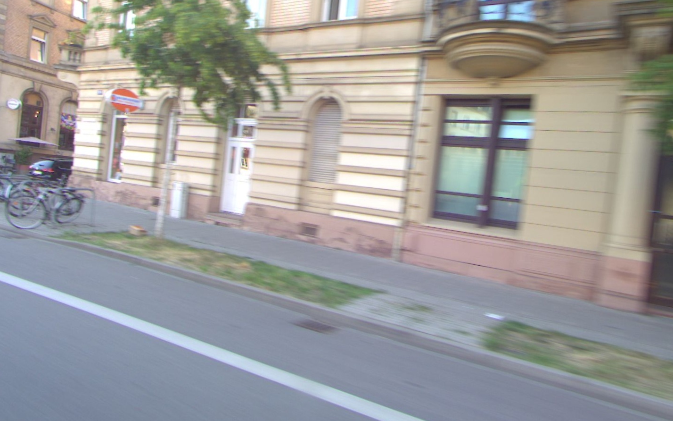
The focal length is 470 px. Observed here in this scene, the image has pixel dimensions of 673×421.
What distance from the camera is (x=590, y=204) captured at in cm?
806

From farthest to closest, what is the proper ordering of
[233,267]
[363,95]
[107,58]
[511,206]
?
[107,58]
[363,95]
[511,206]
[233,267]

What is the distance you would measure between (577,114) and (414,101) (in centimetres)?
327

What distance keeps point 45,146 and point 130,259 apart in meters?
26.7

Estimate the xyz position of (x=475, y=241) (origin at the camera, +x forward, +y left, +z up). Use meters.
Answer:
(9.13, -2.75, -0.60)

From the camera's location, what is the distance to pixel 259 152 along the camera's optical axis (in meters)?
12.5

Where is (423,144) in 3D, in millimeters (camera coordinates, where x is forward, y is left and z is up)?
(9854, -1872, 1356)

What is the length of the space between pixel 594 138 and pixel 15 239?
1069 centimetres

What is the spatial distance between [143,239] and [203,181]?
4208mm

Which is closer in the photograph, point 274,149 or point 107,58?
point 274,149

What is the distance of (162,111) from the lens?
589 inches

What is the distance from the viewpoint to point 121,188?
15725mm

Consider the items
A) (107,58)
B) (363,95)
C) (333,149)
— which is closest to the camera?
(363,95)

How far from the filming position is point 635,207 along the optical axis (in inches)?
297

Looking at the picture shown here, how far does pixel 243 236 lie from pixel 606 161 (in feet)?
26.7

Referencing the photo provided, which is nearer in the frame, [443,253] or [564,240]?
[564,240]

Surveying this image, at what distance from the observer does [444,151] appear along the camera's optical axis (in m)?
10.1

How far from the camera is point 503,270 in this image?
884cm

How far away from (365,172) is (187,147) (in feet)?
20.6

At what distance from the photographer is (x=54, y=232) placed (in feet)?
32.6

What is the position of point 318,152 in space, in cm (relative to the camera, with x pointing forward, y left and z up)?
(1194, 46, 144)

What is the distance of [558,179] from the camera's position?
328 inches

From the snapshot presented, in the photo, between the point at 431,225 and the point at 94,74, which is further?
the point at 94,74
